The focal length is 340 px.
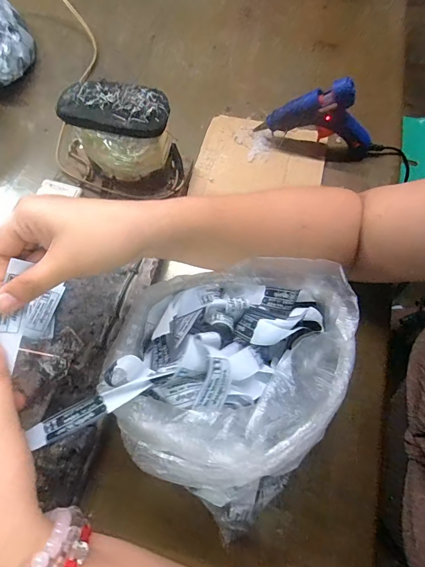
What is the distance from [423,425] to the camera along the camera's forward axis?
0.253 metres

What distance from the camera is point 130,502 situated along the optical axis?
0.996 feet

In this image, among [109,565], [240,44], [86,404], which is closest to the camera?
[109,565]

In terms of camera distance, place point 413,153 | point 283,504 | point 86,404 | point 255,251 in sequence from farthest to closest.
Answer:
point 413,153, point 283,504, point 255,251, point 86,404

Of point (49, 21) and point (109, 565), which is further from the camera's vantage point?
point (49, 21)

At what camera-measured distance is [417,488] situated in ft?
0.785

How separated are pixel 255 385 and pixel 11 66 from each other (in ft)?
1.706

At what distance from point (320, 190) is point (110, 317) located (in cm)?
23.8

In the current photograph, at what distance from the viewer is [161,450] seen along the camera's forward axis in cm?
22.9

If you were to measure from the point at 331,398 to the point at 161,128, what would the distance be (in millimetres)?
271

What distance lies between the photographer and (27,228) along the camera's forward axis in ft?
0.739

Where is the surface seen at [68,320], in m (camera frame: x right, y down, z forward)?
(-0.143, 0.037, 0.343)

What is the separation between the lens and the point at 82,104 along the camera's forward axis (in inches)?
12.54

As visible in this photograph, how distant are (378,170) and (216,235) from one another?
301 millimetres

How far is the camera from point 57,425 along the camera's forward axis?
0.232 metres

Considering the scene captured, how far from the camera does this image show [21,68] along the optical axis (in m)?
0.486

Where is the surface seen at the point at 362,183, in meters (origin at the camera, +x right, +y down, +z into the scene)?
(0.193, -0.129, 0.442)

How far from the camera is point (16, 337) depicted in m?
0.231

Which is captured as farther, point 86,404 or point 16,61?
point 16,61

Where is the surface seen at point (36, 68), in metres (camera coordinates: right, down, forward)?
(-0.265, -0.323, 0.517)

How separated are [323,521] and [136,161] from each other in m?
0.379

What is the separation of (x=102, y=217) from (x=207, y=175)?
0.773 ft

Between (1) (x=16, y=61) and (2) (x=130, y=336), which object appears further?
(1) (x=16, y=61)
